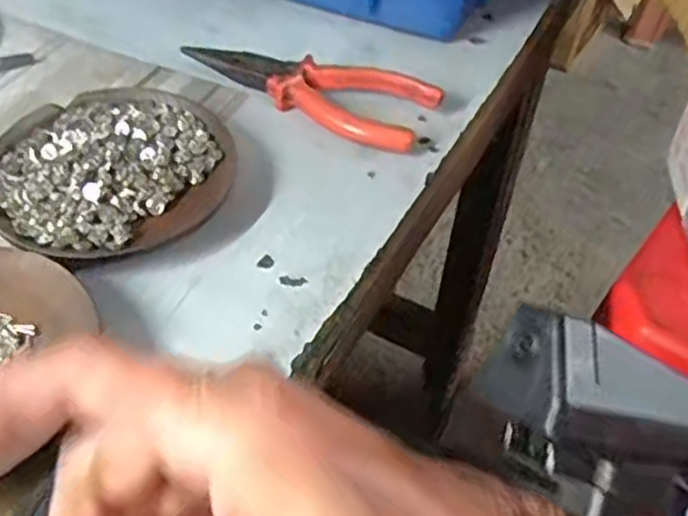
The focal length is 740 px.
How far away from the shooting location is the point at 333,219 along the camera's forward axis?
1.132ft

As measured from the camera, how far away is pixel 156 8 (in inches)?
18.48

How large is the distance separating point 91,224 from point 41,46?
6.92 inches

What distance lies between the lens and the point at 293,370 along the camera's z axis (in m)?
0.29

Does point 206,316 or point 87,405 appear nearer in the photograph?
point 87,405

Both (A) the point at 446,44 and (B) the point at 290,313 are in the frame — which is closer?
(B) the point at 290,313

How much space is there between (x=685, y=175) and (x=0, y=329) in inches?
18.03

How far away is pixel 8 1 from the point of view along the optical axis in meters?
0.46

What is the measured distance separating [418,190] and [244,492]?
22.8 cm

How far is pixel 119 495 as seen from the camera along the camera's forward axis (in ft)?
0.59

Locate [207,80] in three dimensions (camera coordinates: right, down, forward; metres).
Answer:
(-0.077, -0.100, 0.416)

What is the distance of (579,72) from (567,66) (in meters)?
0.04

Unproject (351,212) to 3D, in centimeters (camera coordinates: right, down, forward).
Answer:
(0.3, -2.1, 34.8)

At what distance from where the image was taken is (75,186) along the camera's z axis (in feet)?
1.07

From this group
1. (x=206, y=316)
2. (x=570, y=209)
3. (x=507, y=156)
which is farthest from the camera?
(x=570, y=209)

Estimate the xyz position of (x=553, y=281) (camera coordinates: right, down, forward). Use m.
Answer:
(0.342, 0.039, 1.231)

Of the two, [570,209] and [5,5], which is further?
[570,209]

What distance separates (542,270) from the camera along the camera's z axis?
1252mm

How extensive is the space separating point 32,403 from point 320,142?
248mm

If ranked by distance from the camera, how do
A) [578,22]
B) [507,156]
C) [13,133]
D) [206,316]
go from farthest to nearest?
[578,22] → [507,156] → [13,133] → [206,316]

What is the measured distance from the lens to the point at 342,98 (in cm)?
40.5

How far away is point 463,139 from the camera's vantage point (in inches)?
15.80

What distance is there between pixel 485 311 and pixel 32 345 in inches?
37.88
